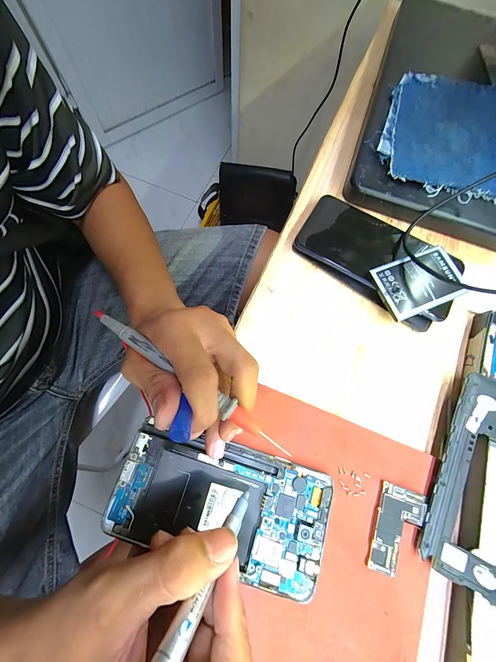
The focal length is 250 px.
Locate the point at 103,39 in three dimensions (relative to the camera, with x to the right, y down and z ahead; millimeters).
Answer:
(-599, -1206, 1026)

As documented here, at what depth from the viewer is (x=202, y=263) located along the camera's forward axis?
0.34m

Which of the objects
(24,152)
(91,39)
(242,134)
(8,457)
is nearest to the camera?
(24,152)

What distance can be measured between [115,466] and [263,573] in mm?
813

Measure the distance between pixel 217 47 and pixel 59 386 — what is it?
5.689ft

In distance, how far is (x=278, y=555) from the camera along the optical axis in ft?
0.54

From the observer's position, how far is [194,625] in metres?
0.11

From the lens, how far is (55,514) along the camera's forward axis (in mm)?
350

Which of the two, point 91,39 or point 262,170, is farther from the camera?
point 91,39

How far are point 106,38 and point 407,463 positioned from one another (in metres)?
1.71

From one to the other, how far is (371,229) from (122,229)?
35.9cm

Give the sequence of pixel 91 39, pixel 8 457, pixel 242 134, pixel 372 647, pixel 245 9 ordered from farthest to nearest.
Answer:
pixel 91 39, pixel 242 134, pixel 245 9, pixel 8 457, pixel 372 647

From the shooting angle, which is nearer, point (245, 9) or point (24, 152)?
point (24, 152)

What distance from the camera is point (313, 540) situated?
0.556ft

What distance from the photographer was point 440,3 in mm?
410

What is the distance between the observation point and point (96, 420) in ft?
1.56

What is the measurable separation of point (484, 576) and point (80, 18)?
1.78 meters

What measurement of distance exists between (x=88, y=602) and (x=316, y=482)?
0.14 m

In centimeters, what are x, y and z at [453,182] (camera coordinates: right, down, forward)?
(20.7, -14.9, 25.0)

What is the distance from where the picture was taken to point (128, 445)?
82.8cm

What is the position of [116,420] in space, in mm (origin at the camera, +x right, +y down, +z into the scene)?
(-455, 308, 859)

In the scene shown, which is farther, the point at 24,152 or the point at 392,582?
the point at 24,152

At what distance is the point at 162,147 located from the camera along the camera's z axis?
1345 mm
